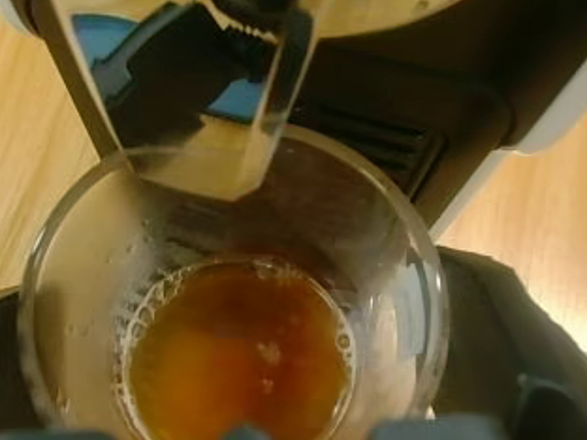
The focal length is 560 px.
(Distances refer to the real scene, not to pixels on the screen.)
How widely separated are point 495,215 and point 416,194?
0.118 metres

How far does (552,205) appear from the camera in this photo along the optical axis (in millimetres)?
234

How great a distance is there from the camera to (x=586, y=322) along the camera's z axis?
21.4 cm

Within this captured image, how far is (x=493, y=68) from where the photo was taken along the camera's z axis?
0.087 m

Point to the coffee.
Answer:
[237,360]

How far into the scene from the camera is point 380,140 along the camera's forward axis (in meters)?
0.108

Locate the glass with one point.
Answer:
[234,320]

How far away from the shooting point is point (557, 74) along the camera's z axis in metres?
0.087

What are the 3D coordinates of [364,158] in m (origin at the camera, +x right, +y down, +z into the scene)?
(0.012, -0.010, 0.103)

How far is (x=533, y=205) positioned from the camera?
23.4 centimetres

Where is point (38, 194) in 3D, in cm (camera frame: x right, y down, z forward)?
(-10.1, -1.1, 21.6)

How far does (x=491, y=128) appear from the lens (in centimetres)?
10.0

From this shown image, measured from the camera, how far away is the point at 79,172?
222 millimetres
